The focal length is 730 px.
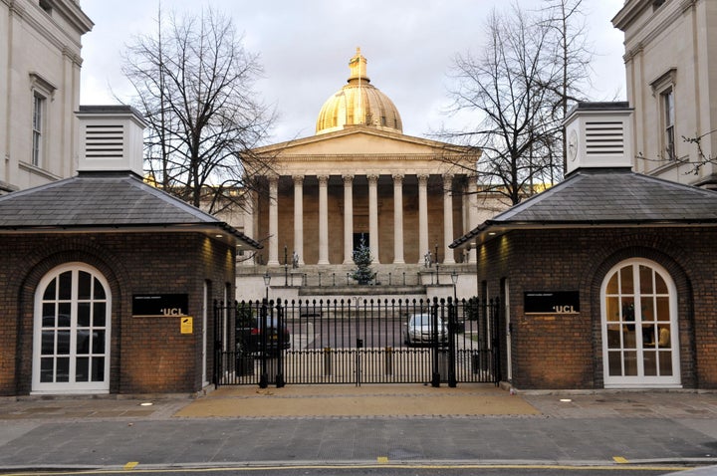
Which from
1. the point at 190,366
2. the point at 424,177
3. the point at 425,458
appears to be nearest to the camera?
the point at 425,458

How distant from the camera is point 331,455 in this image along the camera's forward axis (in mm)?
9820

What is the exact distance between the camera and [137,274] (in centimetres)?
1520

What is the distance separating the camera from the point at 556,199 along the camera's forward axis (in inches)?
617

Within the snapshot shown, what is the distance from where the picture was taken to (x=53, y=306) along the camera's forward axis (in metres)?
15.3

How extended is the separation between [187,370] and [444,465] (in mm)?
7370

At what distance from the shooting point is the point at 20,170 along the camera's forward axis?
30219 millimetres

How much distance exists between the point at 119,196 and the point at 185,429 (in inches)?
250

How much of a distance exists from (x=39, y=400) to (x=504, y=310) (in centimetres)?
1021

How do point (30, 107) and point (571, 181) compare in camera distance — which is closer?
point (571, 181)

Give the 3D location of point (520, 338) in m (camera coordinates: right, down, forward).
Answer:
(3.34, 2.06, 15.14)

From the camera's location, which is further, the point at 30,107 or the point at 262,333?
the point at 30,107

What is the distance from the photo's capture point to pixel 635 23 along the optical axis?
107ft

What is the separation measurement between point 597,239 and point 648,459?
21.8 feet

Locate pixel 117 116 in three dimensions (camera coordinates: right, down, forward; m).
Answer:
(-5.65, -2.85, 17.17)

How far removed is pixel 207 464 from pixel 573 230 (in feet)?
30.4

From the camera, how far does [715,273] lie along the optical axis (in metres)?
15.2

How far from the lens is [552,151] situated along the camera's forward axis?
78.9 ft

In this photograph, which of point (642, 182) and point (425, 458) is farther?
point (642, 182)

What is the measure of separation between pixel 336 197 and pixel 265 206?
6907mm

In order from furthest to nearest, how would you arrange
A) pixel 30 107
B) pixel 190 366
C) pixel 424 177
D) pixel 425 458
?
1. pixel 424 177
2. pixel 30 107
3. pixel 190 366
4. pixel 425 458

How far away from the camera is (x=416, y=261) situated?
70.9 m

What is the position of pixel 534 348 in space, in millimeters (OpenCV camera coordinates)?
(3611, 2261, 15086)
